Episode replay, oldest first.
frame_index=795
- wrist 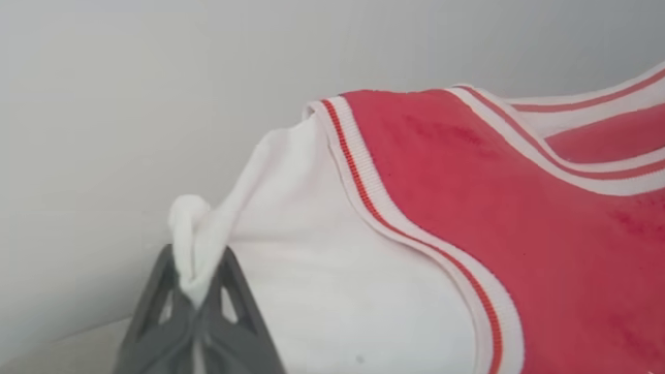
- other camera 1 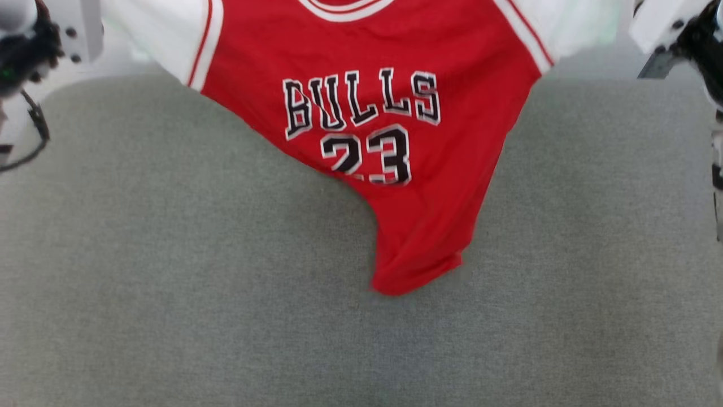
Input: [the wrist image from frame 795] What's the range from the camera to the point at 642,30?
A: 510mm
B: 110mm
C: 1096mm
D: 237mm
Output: A
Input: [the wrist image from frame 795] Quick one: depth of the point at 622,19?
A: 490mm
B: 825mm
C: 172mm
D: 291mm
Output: A
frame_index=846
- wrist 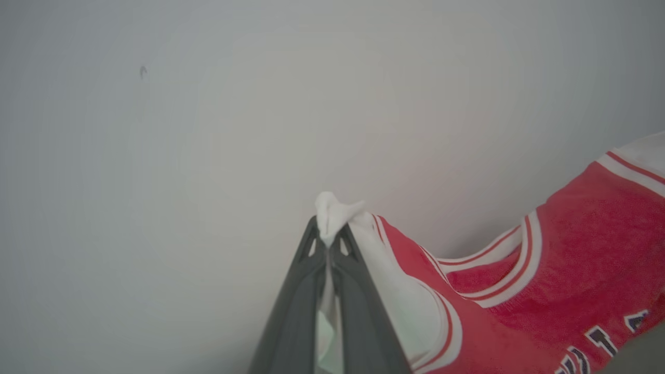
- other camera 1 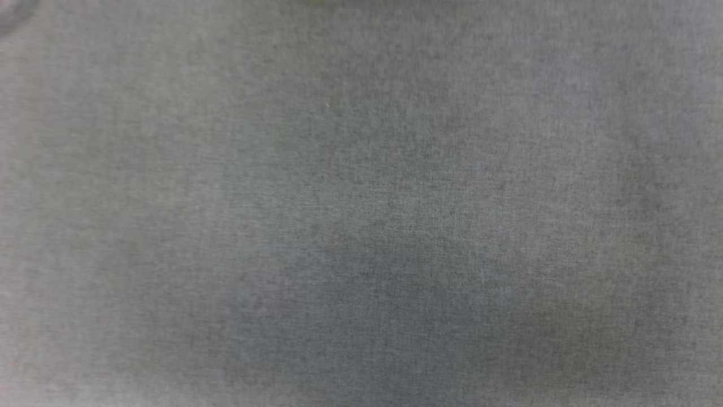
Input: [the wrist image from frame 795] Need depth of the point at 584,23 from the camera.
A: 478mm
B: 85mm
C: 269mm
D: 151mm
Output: A
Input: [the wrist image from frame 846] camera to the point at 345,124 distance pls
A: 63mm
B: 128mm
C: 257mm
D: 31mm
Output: C
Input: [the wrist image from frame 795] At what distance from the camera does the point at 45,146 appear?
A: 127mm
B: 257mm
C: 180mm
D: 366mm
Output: D
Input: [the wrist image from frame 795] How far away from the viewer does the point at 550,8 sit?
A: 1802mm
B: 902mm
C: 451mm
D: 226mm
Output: C
